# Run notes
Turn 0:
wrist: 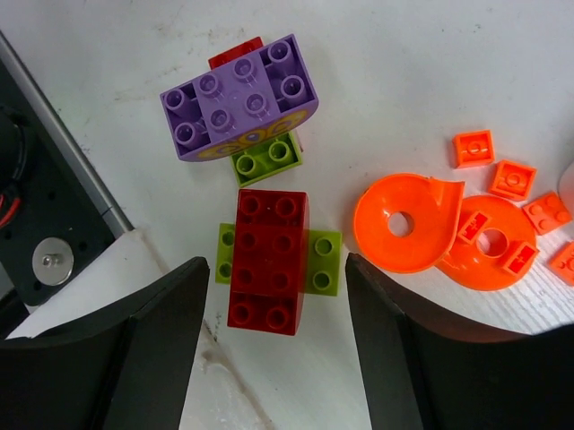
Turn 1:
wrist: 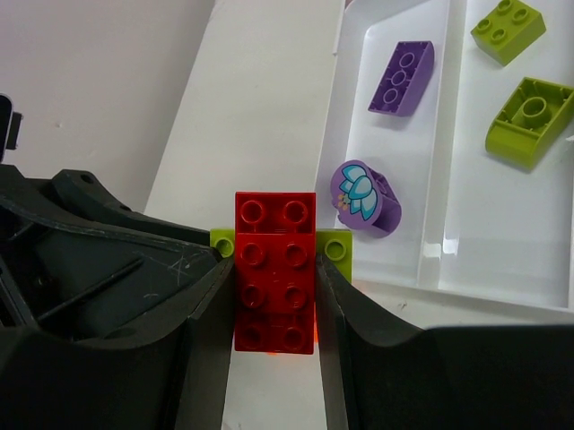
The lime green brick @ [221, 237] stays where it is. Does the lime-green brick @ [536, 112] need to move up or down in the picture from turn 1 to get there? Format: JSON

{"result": "down"}

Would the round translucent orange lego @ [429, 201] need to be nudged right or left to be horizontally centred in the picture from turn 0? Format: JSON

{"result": "left"}

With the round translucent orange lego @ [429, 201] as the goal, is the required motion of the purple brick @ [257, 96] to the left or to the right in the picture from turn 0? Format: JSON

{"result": "right"}

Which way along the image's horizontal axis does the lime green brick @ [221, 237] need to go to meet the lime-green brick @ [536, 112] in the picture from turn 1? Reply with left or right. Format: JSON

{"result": "right"}

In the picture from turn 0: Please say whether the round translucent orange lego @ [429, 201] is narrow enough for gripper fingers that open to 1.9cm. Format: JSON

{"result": false}

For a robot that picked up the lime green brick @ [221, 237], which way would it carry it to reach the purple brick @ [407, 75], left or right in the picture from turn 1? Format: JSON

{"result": "right"}

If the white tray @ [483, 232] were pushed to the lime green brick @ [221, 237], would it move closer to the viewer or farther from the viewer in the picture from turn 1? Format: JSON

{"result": "closer"}

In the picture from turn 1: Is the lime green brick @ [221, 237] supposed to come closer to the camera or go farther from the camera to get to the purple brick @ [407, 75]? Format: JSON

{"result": "farther"}

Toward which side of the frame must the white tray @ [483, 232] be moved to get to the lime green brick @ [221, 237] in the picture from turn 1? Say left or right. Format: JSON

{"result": "left"}

